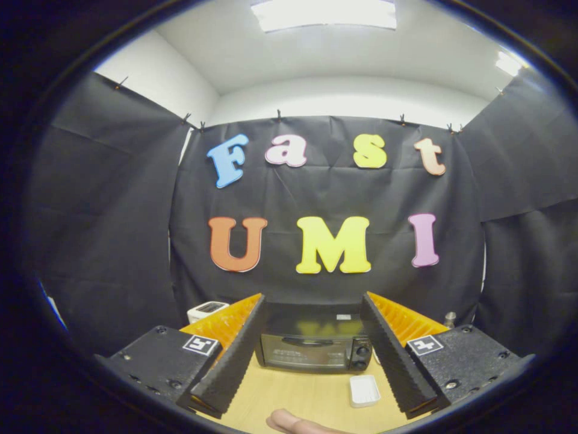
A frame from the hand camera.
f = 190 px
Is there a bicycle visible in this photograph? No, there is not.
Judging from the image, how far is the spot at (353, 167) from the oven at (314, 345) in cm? My estimate is 89.6 cm.
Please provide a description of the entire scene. A wide-angle view shows a black oven-like appliance on a light wooden-looking table, with a small white object in front of it and part of a person's hand at the bottom edge. Two black gripper jaws with orange inner parts extend in from either side. Black fabric hangs behind the table, bearing colourful letters that spell "Fast UMI".
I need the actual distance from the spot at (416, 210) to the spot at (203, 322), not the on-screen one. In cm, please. I'd say 98.3 cm.
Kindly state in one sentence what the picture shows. The picture shows a two-jawed gripper facing a dark countertop appliance on a table, in front of black curtains decorated with colourful letters.
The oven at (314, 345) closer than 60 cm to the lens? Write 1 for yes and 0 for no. 1
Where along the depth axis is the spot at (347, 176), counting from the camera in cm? Its depth is about 91.0 cm.
